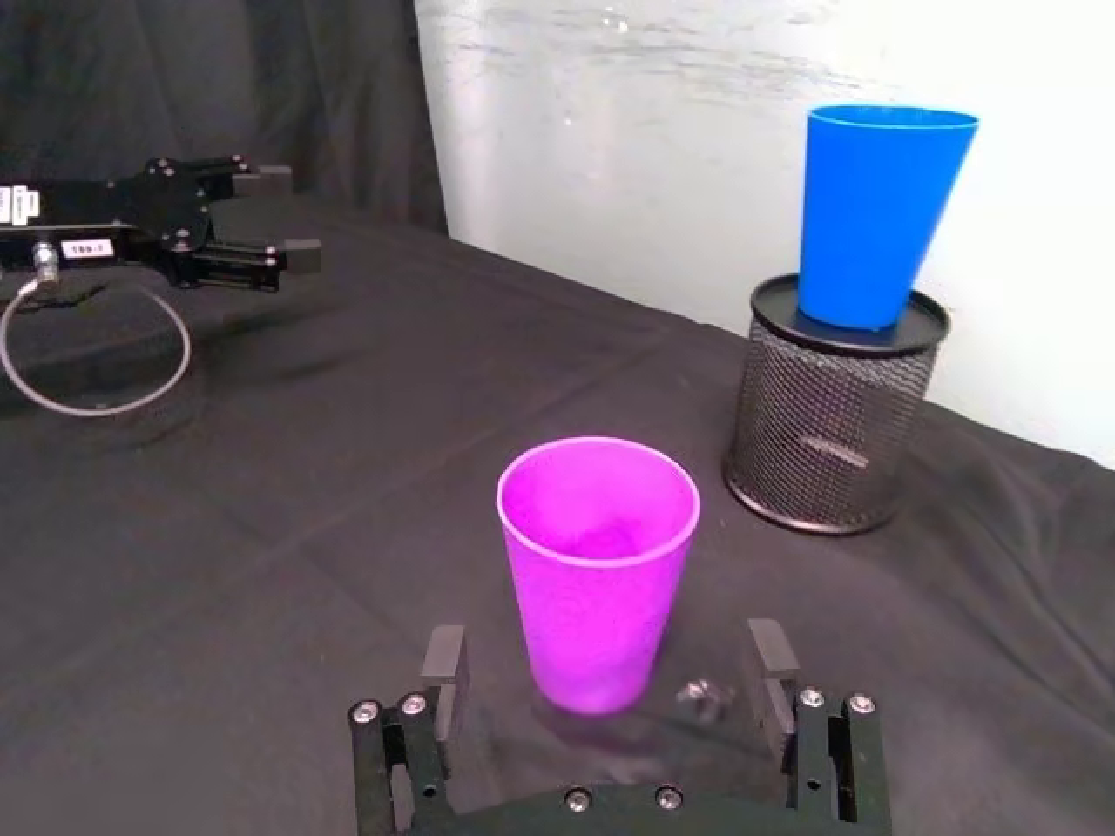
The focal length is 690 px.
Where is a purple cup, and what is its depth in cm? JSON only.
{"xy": [598, 512], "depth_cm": 25.2}
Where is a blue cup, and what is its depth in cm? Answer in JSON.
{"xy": [880, 164], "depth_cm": 24.9}
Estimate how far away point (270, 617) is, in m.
0.275
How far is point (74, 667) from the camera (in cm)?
25.3
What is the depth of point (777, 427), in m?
0.308
